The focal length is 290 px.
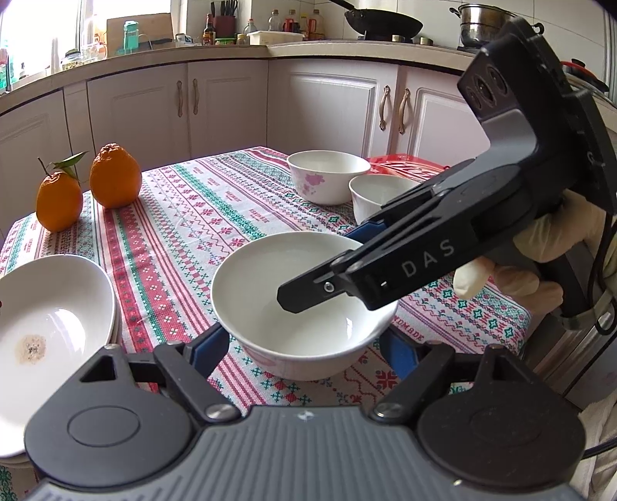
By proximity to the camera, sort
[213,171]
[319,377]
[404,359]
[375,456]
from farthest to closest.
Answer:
[213,171]
[319,377]
[404,359]
[375,456]

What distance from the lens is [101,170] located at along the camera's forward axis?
301mm

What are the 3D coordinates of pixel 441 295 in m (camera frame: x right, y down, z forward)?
(0.126, 0.034, 0.244)

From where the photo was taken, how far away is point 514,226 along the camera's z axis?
0.285 ft

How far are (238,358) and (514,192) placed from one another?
7.10 inches

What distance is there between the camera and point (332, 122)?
3.079 feet

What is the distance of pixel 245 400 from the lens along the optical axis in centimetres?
15.7

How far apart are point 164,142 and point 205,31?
0.746m

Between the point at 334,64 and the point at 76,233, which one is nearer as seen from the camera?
the point at 76,233

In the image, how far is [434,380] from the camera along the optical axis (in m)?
0.071

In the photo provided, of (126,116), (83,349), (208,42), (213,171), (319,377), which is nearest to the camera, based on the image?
(319,377)

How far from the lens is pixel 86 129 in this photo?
0.679 metres

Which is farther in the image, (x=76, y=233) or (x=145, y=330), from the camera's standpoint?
(x=76, y=233)

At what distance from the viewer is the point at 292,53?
86.7cm

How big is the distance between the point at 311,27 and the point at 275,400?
1697 mm

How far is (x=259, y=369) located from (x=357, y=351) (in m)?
0.081

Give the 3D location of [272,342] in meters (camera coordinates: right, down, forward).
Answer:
(-0.020, 0.050, 0.168)

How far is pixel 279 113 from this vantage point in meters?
1.120

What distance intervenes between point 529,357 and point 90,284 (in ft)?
3.253

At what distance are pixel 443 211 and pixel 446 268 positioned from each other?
2.2 centimetres

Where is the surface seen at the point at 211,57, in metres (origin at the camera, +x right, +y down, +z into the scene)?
(-0.348, -0.748, 0.834)

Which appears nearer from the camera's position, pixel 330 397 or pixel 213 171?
pixel 330 397

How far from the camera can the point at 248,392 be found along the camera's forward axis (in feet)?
0.533
